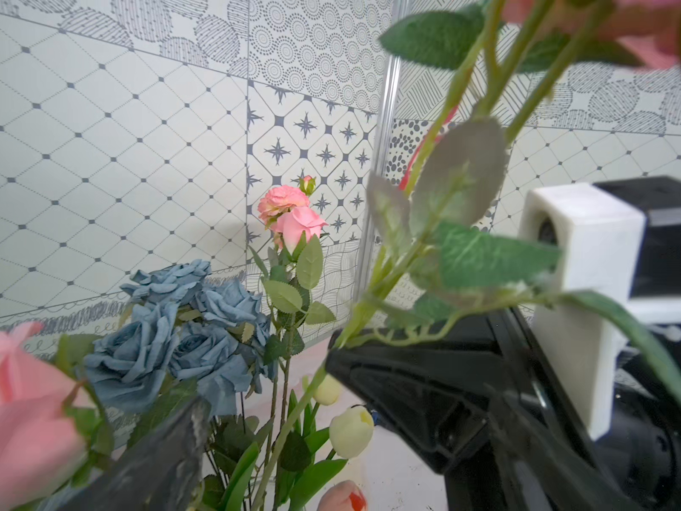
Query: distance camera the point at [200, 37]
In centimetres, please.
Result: 44.2 cm.
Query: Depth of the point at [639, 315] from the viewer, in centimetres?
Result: 8.9 cm.
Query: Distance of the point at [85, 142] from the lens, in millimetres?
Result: 393 mm.
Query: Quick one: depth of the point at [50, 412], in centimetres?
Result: 11.5 cm.
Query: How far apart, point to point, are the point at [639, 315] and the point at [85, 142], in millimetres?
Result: 560 mm.
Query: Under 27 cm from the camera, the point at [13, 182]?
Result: No.
